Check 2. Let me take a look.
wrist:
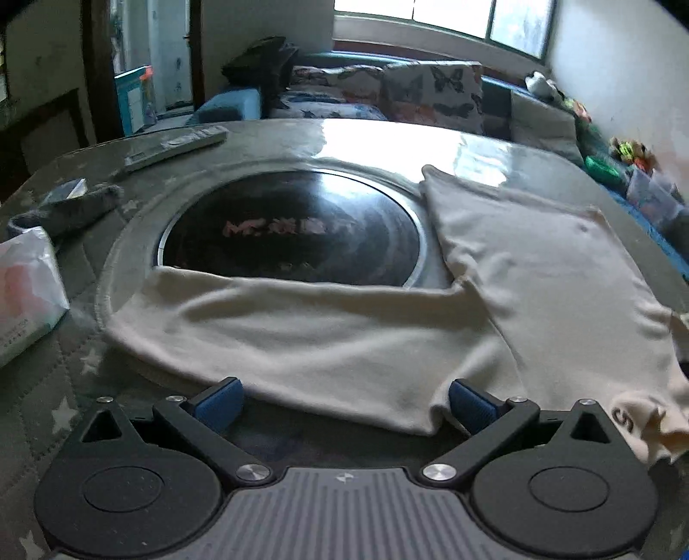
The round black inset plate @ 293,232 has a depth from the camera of 0.264 m.
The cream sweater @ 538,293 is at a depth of 0.221 m.
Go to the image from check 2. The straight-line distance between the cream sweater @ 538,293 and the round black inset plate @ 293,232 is 0.208 m.
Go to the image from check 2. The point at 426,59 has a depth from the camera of 1.723 m.
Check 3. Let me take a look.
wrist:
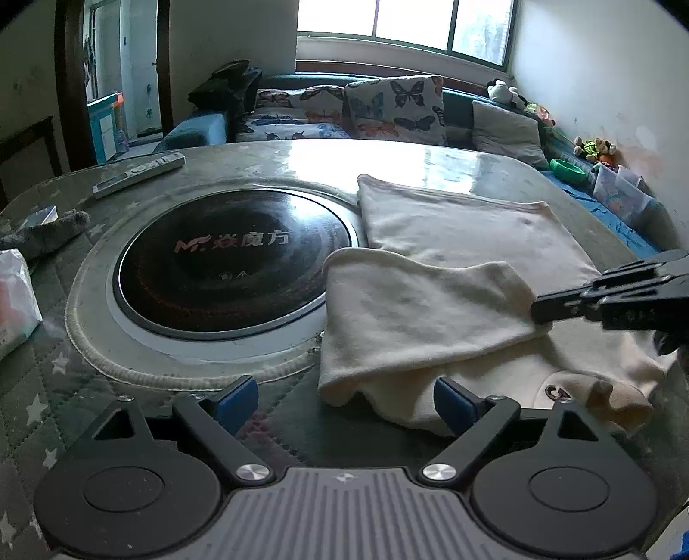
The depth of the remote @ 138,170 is 0.376 m.
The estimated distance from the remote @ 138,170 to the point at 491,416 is 0.515 m.
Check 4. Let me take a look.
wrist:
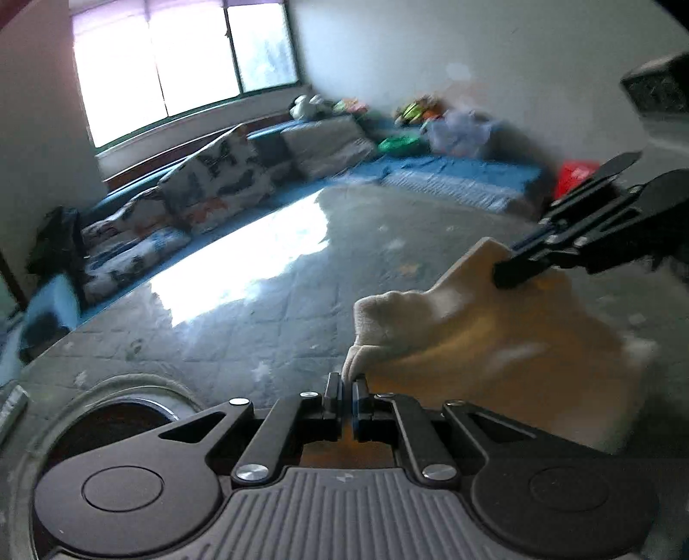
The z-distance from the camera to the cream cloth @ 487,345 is 0.184 m.
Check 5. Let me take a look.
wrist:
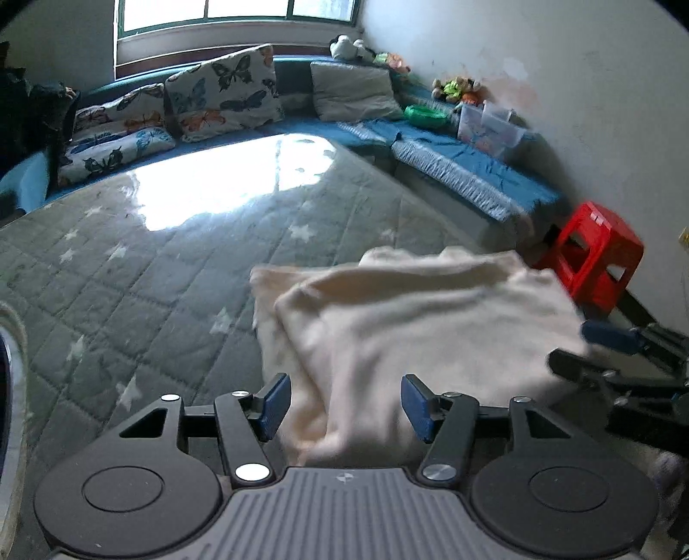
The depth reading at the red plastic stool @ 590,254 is 1.004 m.
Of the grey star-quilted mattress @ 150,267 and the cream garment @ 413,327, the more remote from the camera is the grey star-quilted mattress.
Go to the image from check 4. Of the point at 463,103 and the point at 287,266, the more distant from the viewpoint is the point at 463,103.
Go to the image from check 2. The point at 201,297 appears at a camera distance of 0.196 m.
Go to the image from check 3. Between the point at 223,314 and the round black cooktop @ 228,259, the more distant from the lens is the round black cooktop @ 228,259.
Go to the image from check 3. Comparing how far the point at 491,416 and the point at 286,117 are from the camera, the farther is the point at 286,117.
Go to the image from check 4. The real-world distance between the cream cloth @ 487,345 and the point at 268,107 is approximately 2.957 m.
